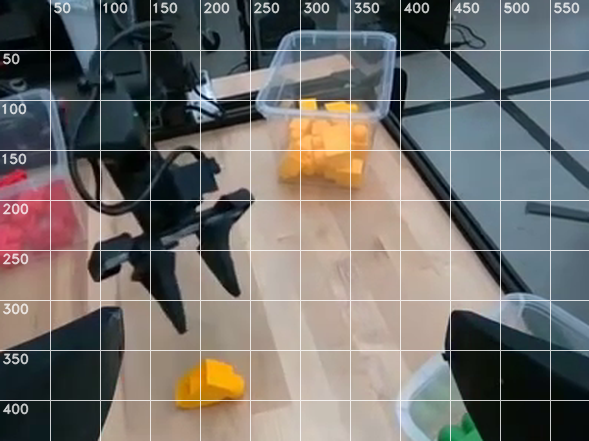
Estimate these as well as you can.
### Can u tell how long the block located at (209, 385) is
7.8cm

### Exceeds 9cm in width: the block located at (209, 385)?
no

